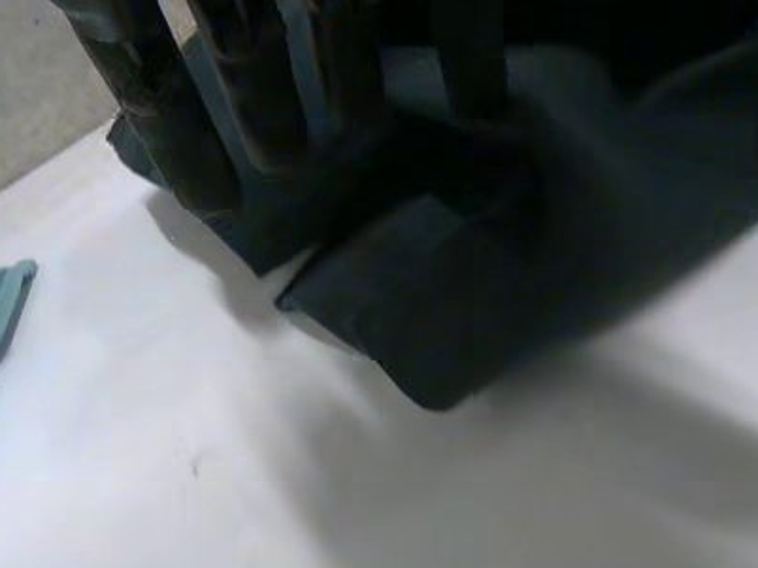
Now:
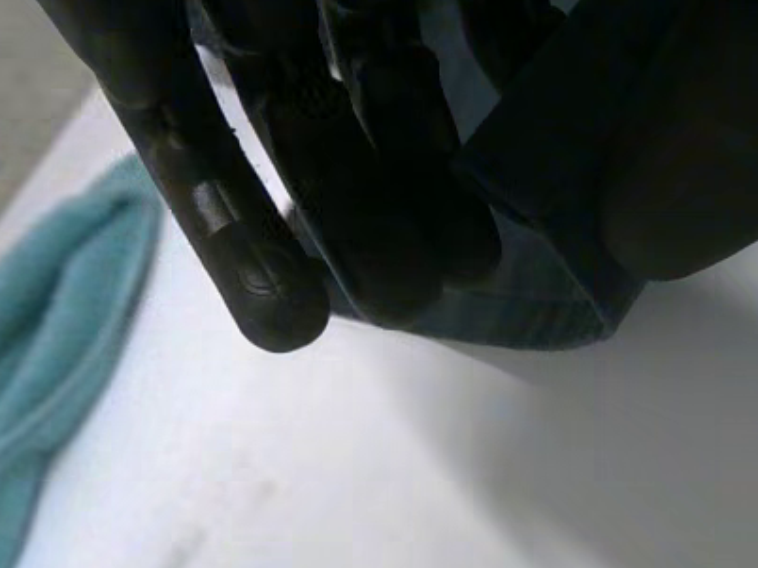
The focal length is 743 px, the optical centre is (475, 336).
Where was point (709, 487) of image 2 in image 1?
out of view
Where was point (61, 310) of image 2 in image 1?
out of view
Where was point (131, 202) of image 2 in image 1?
out of view
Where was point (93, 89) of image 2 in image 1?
[25, 176]
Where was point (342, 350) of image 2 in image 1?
out of view
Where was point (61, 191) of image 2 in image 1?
out of view
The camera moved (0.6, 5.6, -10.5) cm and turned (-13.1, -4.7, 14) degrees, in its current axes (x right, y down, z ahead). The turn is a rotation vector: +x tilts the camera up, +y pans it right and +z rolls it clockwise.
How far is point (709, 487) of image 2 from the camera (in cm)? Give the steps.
Same point in image 1: out of view, so can't triangulate
Depth by eye ≈ 17.5 cm
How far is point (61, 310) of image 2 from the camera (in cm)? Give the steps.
Same point in image 1: out of view, so can't triangulate
Depth by eye ≈ 38.4 cm
